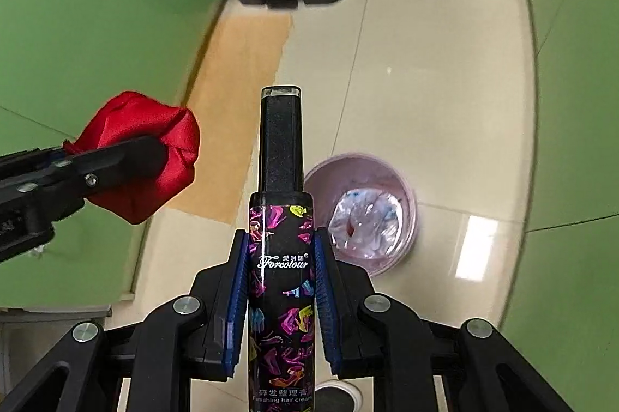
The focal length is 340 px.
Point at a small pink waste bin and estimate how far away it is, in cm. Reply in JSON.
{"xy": [368, 215], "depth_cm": 64.7}
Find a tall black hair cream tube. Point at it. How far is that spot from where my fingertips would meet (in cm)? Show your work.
Where the fingertips would meet: pixel (284, 253), depth ~ 12.9 cm
Tall black hair cream tube: pixel (281, 253), depth ~ 10.7 cm
Forward = object depth - fingertip depth = 10.7 - 12.9 = -2.2 cm
Right of the fingertips ~ -0.1 cm
Down from the fingertips ~ -0.6 cm
Distance = sqrt(forward**2 + right**2 + down**2) = sqrt((-2.2)**2 + (-0.1)**2 + (-0.6)**2) = 2.3 cm
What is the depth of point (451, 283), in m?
0.598
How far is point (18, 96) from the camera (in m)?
0.492
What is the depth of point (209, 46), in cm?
99.6
